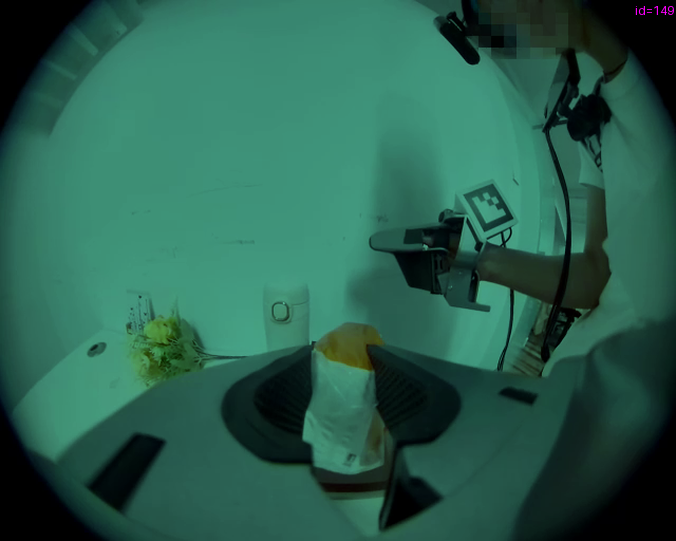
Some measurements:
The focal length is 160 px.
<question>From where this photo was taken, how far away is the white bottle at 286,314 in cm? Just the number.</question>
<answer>18</answer>
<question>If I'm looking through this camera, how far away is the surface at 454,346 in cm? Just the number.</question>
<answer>48</answer>
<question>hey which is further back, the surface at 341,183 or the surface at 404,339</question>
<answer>surface at 404,339</answer>
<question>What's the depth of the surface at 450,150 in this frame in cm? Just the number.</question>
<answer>34</answer>
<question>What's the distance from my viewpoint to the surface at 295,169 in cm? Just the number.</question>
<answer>26</answer>
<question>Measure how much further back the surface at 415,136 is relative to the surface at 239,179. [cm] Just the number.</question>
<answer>6</answer>
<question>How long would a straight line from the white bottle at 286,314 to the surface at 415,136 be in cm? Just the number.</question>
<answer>48</answer>
